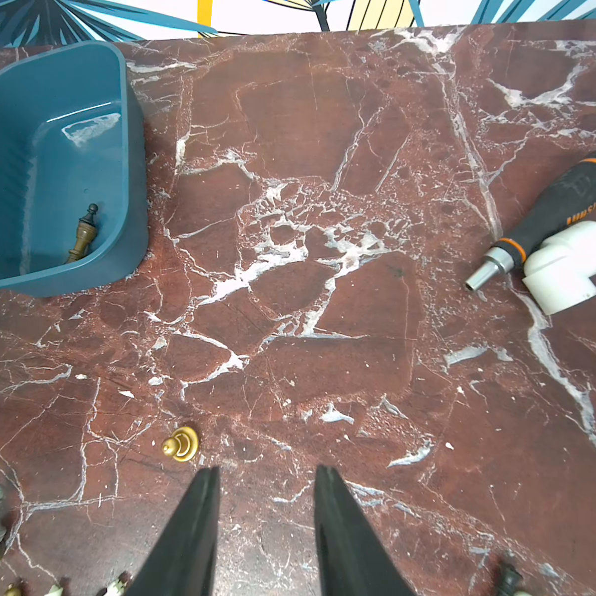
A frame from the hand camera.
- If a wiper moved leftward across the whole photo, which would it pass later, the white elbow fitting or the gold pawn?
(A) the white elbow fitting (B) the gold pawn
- B
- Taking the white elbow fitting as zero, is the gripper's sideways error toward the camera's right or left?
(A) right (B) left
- B
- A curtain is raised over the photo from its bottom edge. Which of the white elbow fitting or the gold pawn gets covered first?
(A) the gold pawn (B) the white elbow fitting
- A
